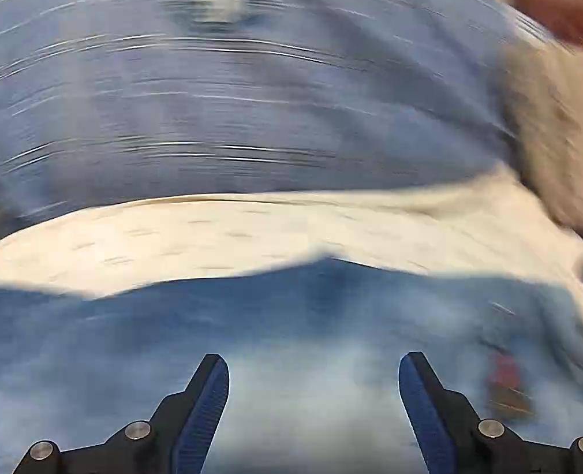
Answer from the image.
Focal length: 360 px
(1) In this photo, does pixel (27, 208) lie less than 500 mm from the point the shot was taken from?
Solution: Yes
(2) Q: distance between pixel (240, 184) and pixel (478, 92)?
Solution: 323 mm
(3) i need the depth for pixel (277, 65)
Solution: 353 mm
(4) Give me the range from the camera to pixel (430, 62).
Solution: 376 mm
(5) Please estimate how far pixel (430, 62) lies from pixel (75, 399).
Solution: 473 mm
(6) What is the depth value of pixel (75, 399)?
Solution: 160 mm
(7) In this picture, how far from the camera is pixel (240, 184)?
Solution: 366 mm
